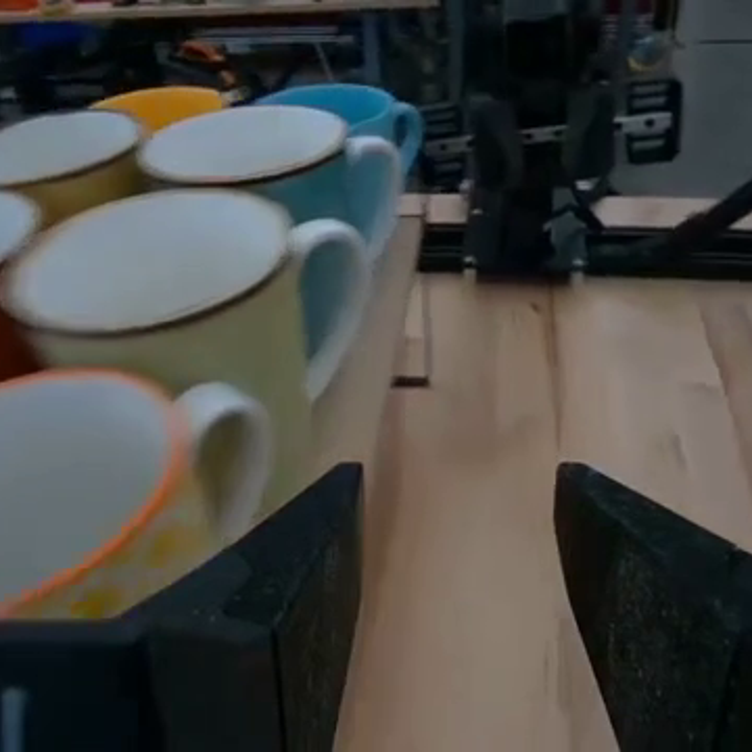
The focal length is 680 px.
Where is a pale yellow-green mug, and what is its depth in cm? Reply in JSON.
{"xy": [151, 291], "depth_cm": 21.4}
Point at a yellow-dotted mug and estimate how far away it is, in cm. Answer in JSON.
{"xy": [67, 483], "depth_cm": 19.9}
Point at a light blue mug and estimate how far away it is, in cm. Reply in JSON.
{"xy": [385, 118], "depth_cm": 39.5}
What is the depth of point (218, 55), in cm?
292.5
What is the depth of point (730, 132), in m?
2.94
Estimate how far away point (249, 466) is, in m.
0.23
